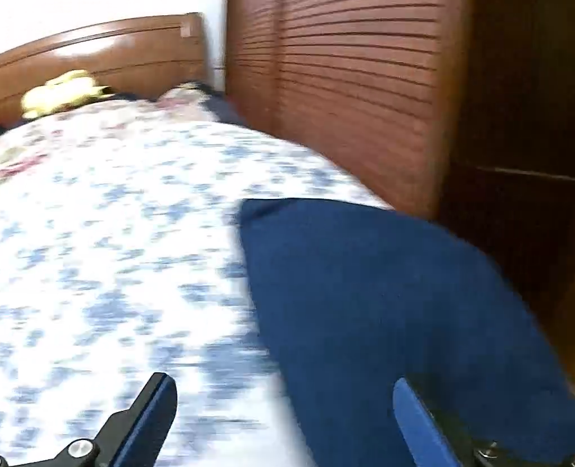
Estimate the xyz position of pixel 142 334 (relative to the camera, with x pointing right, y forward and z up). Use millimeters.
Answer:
(-129, 284, -86)

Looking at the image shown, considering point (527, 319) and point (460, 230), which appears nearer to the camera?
point (527, 319)

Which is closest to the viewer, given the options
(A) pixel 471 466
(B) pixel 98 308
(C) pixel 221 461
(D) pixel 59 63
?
(A) pixel 471 466

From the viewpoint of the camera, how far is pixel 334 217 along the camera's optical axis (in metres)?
0.318

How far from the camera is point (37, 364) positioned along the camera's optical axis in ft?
0.808

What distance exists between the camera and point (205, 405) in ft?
0.706

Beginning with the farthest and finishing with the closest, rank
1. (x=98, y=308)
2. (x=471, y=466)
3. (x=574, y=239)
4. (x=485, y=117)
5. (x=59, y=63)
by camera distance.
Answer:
(x=59, y=63) → (x=574, y=239) → (x=485, y=117) → (x=98, y=308) → (x=471, y=466)

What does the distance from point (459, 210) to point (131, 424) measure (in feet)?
1.905

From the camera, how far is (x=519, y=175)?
0.559 metres

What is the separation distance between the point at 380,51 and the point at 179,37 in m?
1.691

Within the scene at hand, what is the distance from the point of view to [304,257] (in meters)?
0.283

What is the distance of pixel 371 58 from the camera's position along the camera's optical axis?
0.605m

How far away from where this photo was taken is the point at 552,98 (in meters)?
0.507

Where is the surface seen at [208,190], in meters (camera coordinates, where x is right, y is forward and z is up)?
(-0.123, 0.541, 0.070)

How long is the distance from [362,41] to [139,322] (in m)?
0.638

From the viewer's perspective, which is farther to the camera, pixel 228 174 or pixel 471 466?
pixel 228 174

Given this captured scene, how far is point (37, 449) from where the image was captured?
172 mm

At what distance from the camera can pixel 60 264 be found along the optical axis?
396mm

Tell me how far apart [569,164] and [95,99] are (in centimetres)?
194.5

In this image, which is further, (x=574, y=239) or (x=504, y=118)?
(x=574, y=239)

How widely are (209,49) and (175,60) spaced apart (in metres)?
0.237

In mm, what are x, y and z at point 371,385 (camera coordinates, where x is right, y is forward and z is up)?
(50, 190, -89)

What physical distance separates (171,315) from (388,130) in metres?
0.494
